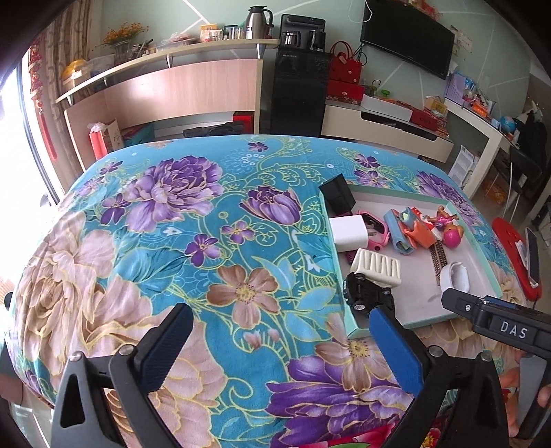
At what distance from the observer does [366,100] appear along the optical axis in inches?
45.96

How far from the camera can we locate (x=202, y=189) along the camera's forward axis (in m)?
0.330

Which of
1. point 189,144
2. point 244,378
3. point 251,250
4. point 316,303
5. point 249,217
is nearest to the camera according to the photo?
point 244,378

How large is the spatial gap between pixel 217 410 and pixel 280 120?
4.623 feet

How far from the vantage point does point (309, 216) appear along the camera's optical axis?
30.8 centimetres

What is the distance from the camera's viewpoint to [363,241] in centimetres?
23.3

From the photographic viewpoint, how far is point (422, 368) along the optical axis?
0.176 ft

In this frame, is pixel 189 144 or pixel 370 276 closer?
pixel 370 276

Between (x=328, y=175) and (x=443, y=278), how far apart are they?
27.2 centimetres

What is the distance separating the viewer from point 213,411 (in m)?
0.135

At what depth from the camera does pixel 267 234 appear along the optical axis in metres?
0.275

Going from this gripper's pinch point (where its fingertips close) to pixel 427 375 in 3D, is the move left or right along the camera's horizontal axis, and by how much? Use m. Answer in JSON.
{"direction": "right", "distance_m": 0.054}

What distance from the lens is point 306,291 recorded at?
22.3 centimetres

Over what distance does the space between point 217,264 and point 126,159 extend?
0.413m

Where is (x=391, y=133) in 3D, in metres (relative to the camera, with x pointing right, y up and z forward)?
(0.841, 0.818, 1.271)

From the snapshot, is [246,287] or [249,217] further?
[249,217]

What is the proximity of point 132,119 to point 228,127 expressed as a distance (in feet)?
2.958

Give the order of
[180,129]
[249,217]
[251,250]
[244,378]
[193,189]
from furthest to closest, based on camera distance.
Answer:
[180,129] > [193,189] > [249,217] > [251,250] > [244,378]

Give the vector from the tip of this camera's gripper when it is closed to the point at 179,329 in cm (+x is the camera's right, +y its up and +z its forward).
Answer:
(-4.8, -0.7, -4.2)

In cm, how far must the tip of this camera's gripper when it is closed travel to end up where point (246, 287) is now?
9.9

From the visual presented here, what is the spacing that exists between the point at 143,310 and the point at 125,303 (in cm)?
2.7

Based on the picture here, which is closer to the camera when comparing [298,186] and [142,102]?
[298,186]

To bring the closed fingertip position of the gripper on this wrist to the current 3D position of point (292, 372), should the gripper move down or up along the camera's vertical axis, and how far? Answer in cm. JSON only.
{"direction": "down", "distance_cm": 8.3}

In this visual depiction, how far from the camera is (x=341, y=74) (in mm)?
1104

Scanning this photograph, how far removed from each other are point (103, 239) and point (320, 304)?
322 mm

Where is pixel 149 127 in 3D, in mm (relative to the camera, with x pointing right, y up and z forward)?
(-1056, 943, 1296)

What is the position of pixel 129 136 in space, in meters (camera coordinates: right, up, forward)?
(-1.071, 0.763, 1.088)
